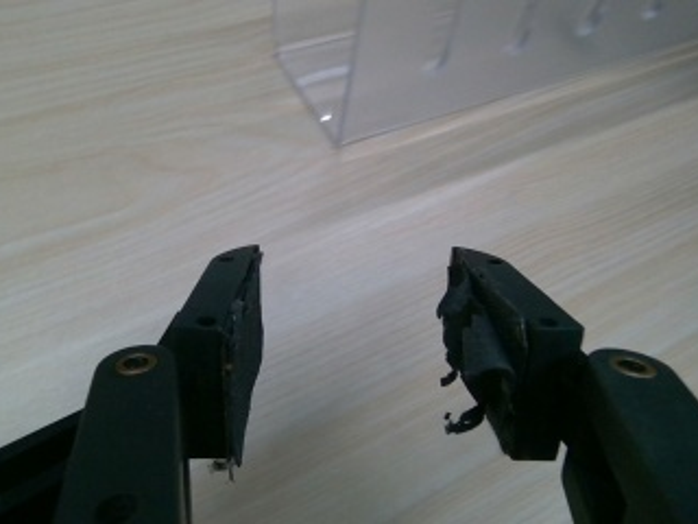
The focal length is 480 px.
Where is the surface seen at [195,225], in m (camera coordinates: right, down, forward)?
(-0.054, -0.013, 0.163)

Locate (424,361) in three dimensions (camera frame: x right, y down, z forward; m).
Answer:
(0.023, 0.031, 0.148)

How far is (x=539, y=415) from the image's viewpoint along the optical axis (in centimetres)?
7.7

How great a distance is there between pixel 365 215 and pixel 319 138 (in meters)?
0.04

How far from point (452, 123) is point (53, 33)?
18.5 centimetres

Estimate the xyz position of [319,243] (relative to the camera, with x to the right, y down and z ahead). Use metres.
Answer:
(-0.011, -0.006, 0.166)

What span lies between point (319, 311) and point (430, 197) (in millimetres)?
66

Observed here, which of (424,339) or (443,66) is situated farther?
(443,66)

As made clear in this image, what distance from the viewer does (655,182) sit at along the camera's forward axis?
0.673 feet

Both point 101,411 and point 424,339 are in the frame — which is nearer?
point 101,411

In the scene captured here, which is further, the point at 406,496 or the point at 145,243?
the point at 145,243

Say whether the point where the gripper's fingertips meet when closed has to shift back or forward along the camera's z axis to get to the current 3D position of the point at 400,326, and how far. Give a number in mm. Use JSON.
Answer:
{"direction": "forward", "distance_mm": 39}

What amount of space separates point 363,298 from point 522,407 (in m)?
0.08

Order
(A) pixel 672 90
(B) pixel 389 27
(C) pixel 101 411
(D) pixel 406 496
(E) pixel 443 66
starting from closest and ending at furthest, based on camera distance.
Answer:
(C) pixel 101 411
(D) pixel 406 496
(B) pixel 389 27
(E) pixel 443 66
(A) pixel 672 90

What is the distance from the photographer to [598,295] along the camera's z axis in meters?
0.17

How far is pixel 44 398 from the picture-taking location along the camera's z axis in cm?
12.6

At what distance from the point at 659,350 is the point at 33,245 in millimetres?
210

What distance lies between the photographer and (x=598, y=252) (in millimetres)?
181

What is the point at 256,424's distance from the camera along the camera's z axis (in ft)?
0.43

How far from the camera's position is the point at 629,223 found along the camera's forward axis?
0.626ft

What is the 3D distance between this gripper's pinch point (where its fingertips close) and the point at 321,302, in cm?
4.2

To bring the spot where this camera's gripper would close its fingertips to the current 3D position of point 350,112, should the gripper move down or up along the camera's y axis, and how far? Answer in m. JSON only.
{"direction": "up", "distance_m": 0.063}

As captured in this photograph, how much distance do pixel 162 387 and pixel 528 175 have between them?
0.572 feet

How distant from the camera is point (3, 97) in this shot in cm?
18.3

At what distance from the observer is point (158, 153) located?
0.18 meters

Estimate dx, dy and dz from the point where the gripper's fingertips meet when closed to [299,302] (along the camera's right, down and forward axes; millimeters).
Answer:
(-18, 6, 39)

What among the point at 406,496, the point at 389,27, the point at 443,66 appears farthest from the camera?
the point at 443,66
